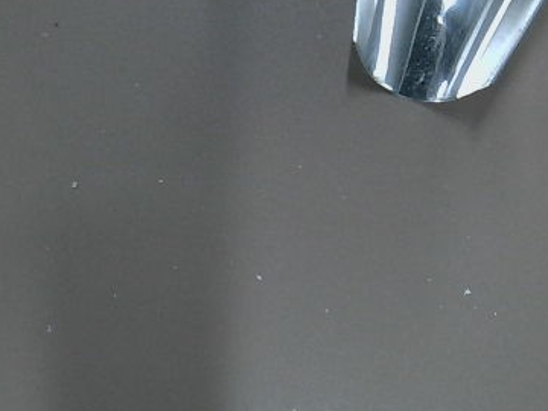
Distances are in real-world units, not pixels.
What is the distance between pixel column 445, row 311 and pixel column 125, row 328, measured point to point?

160 mm

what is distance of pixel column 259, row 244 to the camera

350 mm

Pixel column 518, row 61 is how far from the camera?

349 mm

